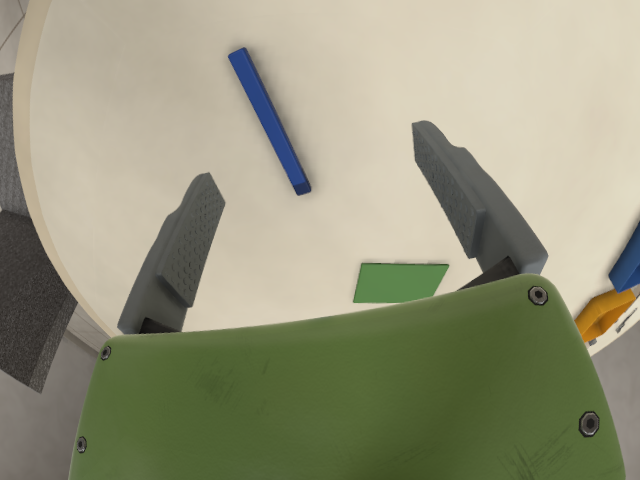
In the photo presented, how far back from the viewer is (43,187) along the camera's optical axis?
23.9 centimetres

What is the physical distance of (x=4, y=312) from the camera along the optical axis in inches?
15.21

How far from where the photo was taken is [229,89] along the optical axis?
189 mm

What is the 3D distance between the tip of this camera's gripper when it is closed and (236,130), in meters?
0.107

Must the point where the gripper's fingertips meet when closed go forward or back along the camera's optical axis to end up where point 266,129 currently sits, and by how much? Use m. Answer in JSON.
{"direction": "forward", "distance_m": 0.063}

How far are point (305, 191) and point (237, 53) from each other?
0.126m

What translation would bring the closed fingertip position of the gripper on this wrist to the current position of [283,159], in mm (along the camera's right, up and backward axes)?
(-24, 25, -81)

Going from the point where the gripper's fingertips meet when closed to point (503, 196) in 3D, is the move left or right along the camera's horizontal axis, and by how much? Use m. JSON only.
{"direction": "right", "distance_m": 0.061}

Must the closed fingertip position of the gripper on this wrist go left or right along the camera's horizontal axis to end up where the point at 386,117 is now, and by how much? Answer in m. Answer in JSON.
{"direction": "right", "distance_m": 0.056}

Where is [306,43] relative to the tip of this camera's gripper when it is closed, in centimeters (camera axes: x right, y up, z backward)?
(-0.5, 9.6, -2.5)

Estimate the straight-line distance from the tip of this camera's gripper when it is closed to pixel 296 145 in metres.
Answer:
0.092

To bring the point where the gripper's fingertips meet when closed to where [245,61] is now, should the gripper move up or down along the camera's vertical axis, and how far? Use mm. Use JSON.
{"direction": "up", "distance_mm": 83}

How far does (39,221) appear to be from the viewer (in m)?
0.280

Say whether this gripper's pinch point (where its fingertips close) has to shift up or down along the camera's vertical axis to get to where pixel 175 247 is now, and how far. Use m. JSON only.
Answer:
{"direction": "down", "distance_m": 0.041}

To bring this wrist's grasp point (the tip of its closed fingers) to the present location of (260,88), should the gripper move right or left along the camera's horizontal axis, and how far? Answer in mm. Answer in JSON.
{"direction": "left", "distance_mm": 37}

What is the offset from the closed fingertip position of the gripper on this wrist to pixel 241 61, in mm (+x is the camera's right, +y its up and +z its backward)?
(-49, 83, -25)

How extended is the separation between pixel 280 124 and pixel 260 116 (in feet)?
0.054

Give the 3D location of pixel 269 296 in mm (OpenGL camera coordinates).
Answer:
(-67, -75, -373)

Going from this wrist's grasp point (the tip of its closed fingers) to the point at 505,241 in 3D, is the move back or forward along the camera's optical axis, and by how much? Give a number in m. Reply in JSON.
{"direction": "back", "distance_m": 0.075}
